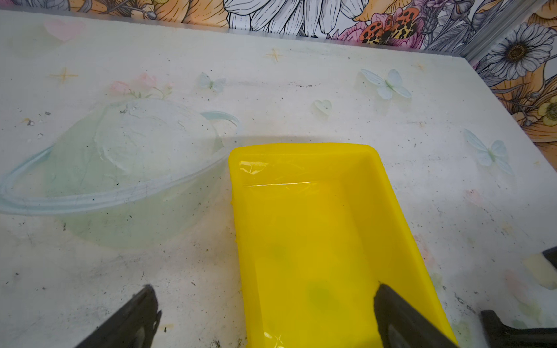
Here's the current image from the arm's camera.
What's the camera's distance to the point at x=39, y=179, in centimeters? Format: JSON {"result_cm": 23.1}
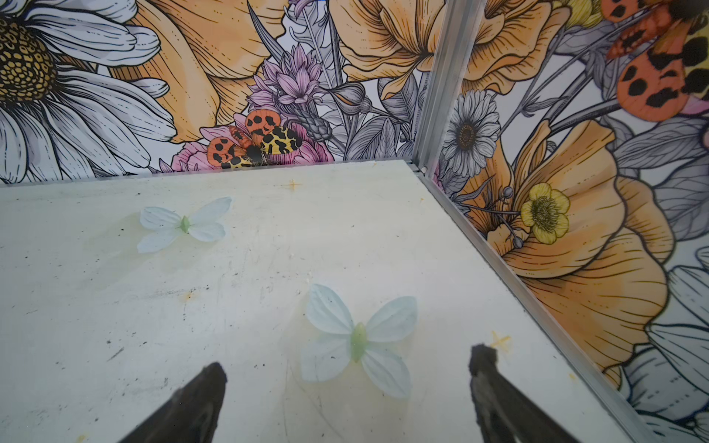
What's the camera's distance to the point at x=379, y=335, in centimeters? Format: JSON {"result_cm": 21.5}
